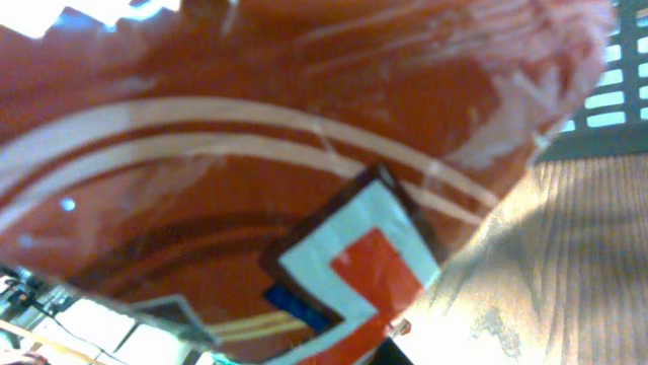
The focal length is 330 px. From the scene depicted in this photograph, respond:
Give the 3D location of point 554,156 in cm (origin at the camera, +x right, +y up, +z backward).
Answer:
(25.0, 2.6, -34.9)

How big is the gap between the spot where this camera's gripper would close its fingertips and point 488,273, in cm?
26.4

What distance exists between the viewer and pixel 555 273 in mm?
272

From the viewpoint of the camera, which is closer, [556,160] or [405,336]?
[405,336]

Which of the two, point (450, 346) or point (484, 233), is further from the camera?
point (484, 233)

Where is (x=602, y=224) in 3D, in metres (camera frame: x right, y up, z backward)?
(0.245, -0.038, -0.283)

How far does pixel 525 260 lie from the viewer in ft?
0.964

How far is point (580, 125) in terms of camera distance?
308 mm

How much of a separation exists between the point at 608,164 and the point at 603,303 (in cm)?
16.0

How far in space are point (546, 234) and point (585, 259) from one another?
0.038m

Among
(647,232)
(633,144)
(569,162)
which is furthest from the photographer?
(569,162)

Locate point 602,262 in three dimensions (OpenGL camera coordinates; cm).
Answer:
(22.6, -6.5, -26.0)

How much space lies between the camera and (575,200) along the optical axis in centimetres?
31.4

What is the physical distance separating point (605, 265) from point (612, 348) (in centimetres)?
6.8

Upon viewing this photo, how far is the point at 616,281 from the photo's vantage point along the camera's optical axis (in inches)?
9.68

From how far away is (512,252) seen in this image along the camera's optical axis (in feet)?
1.001

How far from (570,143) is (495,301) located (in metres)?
0.181

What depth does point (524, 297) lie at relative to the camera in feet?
0.883

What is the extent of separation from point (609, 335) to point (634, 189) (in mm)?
148

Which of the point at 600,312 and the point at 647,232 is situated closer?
the point at 600,312

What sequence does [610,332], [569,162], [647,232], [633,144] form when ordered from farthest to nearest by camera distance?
1. [569,162]
2. [633,144]
3. [647,232]
4. [610,332]

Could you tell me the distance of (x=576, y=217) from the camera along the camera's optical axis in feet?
0.984

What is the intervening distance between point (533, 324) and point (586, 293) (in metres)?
0.047

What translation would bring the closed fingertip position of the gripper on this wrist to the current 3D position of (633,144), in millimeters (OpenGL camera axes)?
(292, 69, -209)

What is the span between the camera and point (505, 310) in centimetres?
26.9

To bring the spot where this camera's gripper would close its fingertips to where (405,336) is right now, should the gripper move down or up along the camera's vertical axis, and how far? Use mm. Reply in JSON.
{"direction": "down", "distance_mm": 105}
